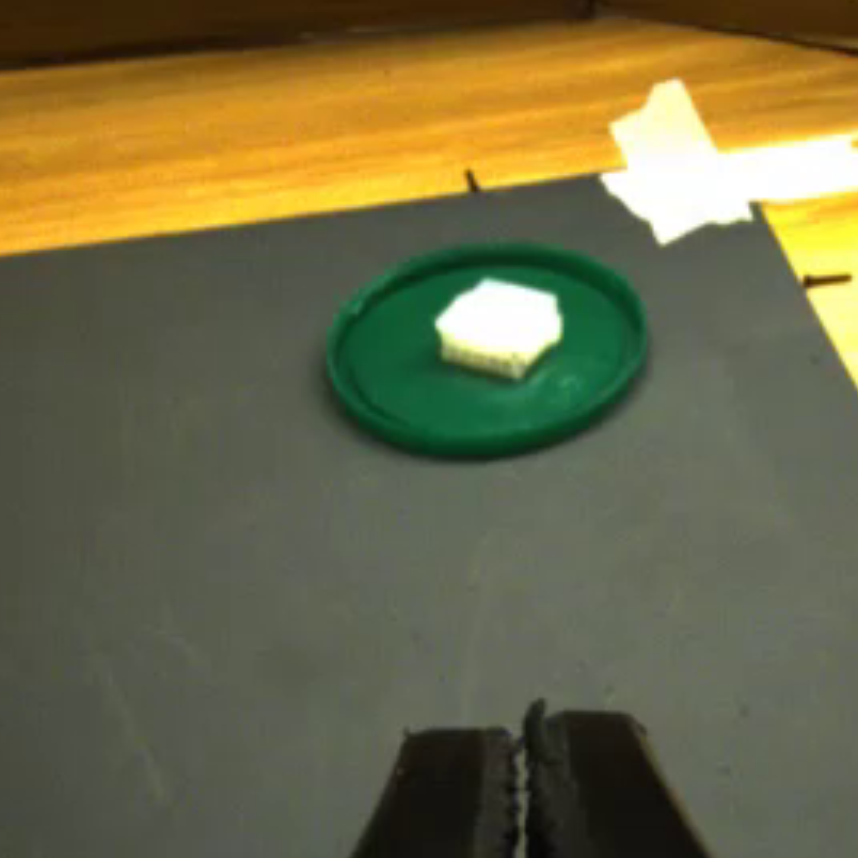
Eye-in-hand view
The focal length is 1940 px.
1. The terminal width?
1.0 inches.
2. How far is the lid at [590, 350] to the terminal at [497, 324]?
0.8 inches.
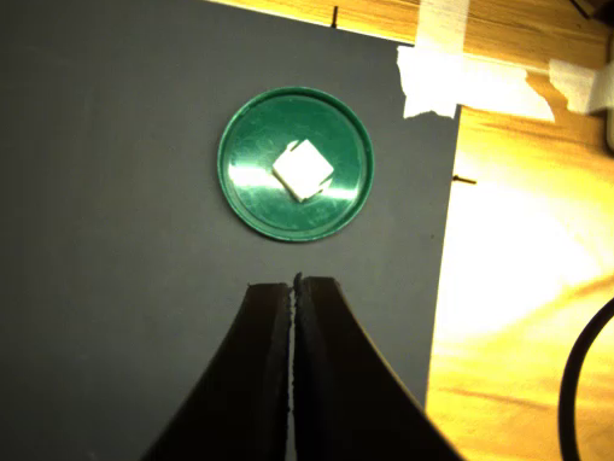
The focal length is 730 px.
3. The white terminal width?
0.8 inches.
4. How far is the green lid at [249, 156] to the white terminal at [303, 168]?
1.0 inches.
